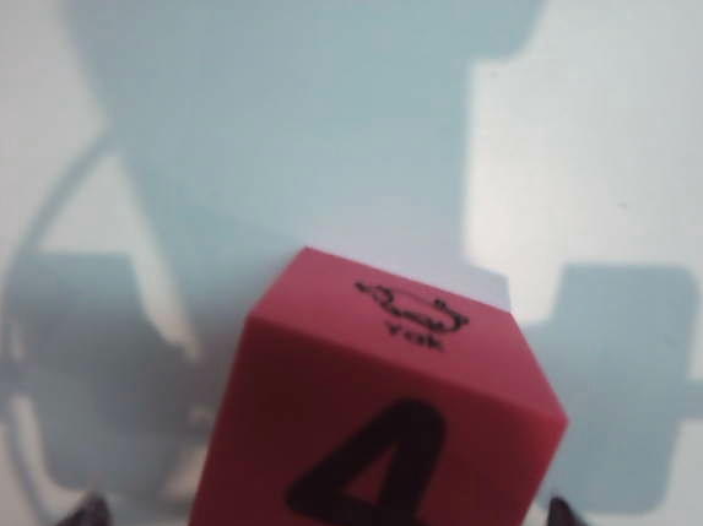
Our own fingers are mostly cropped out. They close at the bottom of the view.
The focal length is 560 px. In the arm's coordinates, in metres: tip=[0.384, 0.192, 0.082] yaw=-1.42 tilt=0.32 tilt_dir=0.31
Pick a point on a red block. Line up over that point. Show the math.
Red block: pixel (391, 422)
Spot straight below the gripper: (326, 509)
Offset right in the picture ≈ 0.012 m
Offset up in the picture ≈ 0.018 m
Picture right, in the arm's axes = (cos(yaw), sin(yaw)) = (cos(-1.42), sin(-1.42)) = (0.150, -0.989)
Picture up, in the arm's axes = (-sin(yaw), cos(yaw)) = (0.989, 0.150)
Move = offset right * picture right + offset up * picture up = 0.012 * (0.150, -0.989) + 0.018 * (0.989, 0.150) = (0.020, -0.009) m
Goal = tip + move = (0.384, 0.192) + (0.020, -0.009) = (0.404, 0.183) m
Length of the move = sqrt(0.020^2 + (-0.009)^2) = 0.022 m
Already lined up (within 0.02 m)? 0.022 >= 0.02, so no
